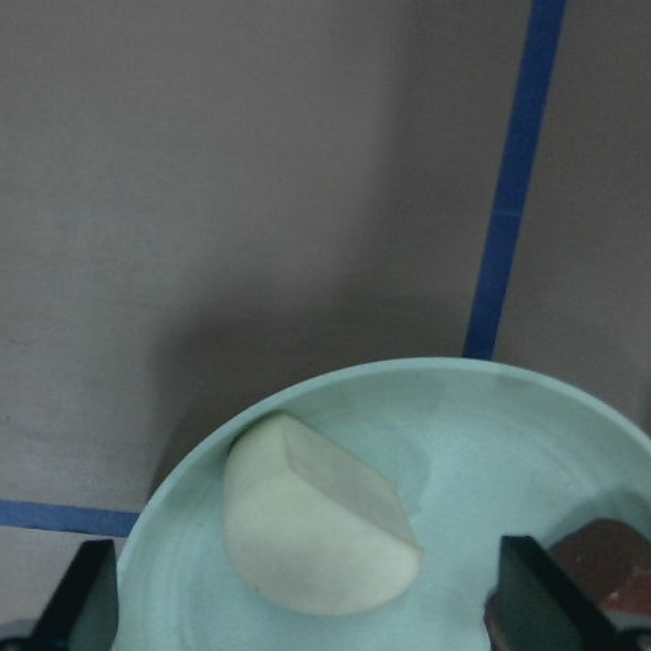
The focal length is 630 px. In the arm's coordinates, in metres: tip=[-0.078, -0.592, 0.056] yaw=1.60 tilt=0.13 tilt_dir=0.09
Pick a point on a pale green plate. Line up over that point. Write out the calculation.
Pale green plate: pixel (492, 450)
Where the gripper would land: (299, 524)
Offset right in the image ≈ 0.068 m
Offset up in the image ≈ 0.004 m
Image right, in the arm's axes = (cos(yaw), sin(yaw)) = (cos(1.60), sin(1.60)) = (-0.029, 1.000)
Image up, in the arm's axes = (-sin(yaw), cos(yaw)) = (-1.000, -0.029)
Move = offset right * image right + offset up * image up = 0.068 * (-0.029, 1.000) + 0.004 * (-1.000, -0.029) = (-0.006, 0.068) m
New position = tip + move = (-0.078, -0.592) + (-0.006, 0.068) = (-0.084, -0.524) m
Length of the move = sqrt((-0.006)^2 + 0.068^2) = 0.068 m
Lined up to begin with (within 0.02 m)? 0.068 >= 0.02, so no
